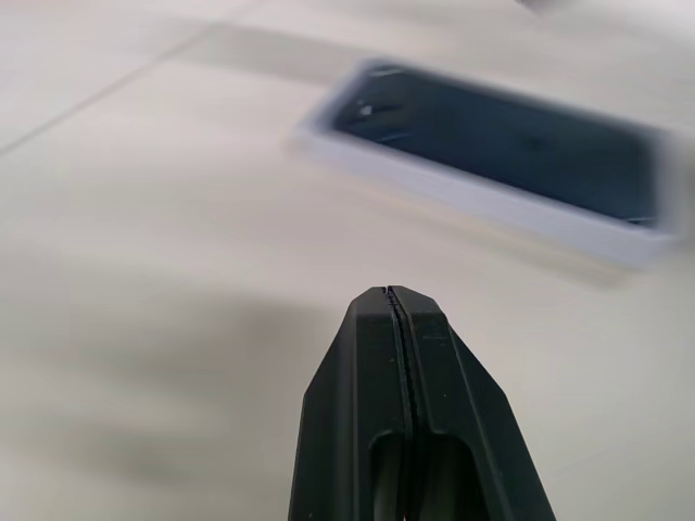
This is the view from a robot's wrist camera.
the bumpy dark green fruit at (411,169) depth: can't see any bumpy dark green fruit
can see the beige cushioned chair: NO
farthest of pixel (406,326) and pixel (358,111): pixel (358,111)
